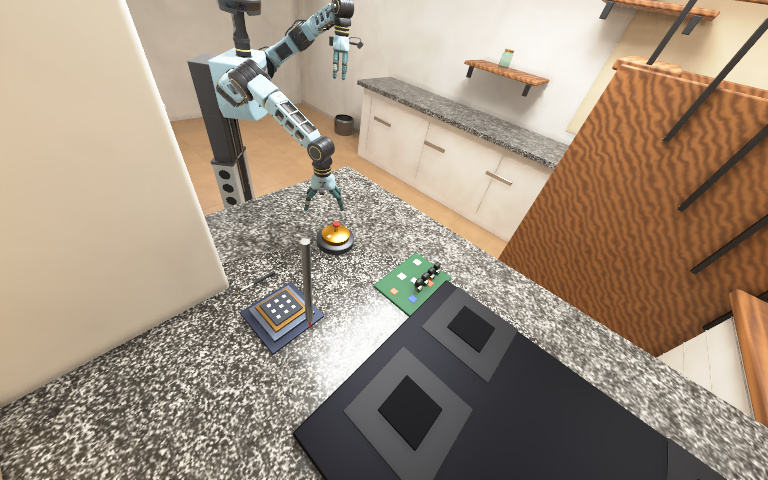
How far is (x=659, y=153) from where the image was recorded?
1305mm

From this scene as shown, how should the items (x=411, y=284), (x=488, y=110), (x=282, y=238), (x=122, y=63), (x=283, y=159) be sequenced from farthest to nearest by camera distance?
(x=283, y=159), (x=488, y=110), (x=282, y=238), (x=411, y=284), (x=122, y=63)

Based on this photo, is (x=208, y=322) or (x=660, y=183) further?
(x=660, y=183)

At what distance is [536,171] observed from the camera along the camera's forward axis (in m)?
2.302

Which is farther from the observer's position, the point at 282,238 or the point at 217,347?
the point at 282,238

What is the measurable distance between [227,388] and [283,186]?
2.494 m

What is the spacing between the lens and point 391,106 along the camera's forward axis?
298.3cm

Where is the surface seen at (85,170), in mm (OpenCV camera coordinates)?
(-530, -123, 486)

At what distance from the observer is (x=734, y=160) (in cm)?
114.8

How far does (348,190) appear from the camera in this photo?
1.410 meters

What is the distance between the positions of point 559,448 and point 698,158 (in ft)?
4.688

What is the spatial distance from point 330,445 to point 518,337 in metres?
0.646

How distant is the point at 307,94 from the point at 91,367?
4845 mm

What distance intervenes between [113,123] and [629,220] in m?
2.079

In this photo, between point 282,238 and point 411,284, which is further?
point 282,238

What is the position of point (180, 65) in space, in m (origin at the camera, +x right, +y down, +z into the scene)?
(-2.486, -2.132, 3.339)

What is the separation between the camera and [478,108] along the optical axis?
288.9 cm

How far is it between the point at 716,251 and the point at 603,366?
3.407ft

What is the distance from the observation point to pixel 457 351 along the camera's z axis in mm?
825

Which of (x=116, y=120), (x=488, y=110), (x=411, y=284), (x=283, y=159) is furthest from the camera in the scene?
(x=283, y=159)

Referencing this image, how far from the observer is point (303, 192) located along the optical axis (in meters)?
1.337

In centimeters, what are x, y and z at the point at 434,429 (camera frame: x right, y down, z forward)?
(12.3, 46.2, 66.6)

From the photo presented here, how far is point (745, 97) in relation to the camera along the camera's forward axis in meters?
1.080
